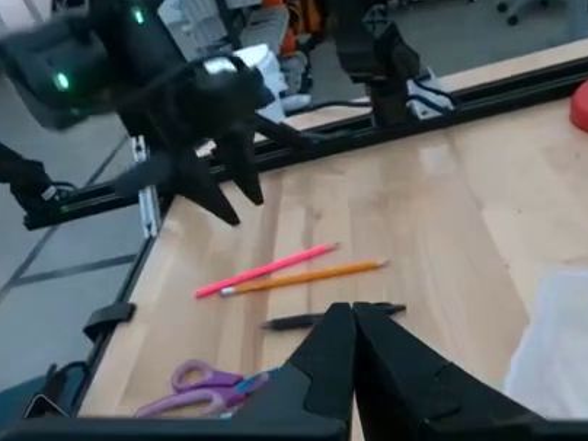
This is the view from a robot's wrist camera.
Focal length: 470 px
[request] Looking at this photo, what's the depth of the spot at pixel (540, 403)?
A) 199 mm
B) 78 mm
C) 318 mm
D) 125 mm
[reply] C) 318 mm
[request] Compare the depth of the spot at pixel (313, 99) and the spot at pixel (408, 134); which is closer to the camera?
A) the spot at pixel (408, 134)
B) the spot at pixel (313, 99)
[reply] A) the spot at pixel (408, 134)
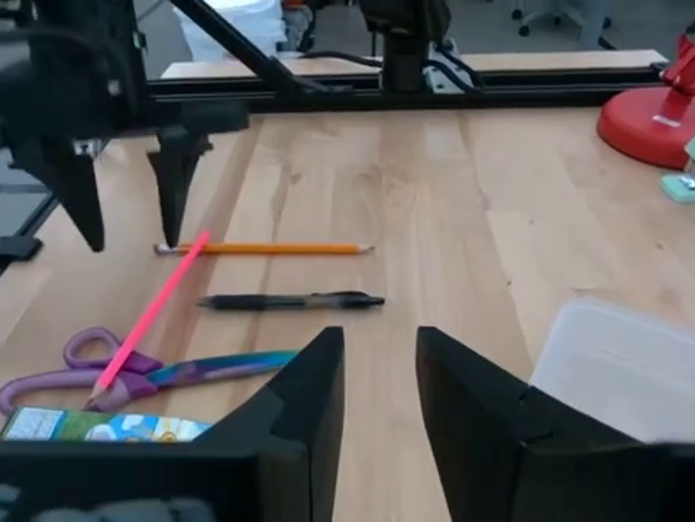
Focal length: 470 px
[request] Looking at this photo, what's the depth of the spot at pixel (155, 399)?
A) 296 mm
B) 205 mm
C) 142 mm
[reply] A) 296 mm
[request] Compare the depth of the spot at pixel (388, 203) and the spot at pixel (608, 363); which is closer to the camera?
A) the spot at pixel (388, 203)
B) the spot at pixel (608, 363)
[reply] B) the spot at pixel (608, 363)
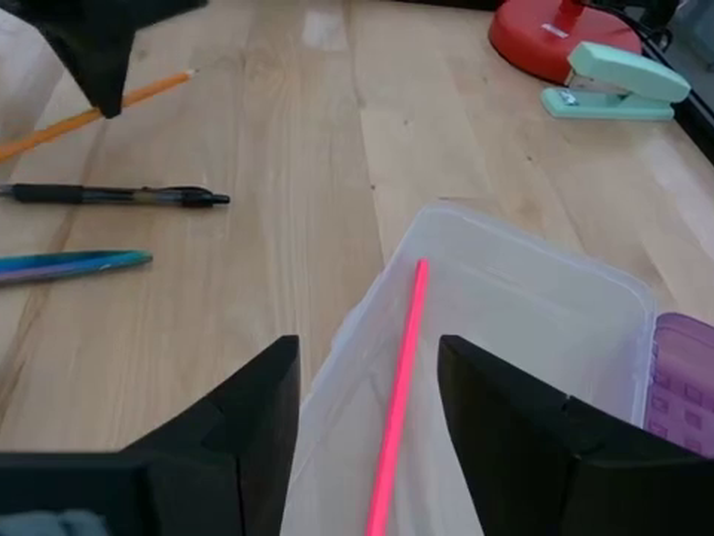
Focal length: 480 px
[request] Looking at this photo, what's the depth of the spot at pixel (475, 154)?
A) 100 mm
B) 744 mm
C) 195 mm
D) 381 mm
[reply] D) 381 mm
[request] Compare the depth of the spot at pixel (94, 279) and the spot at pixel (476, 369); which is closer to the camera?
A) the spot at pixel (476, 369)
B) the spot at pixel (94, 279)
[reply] A) the spot at pixel (476, 369)
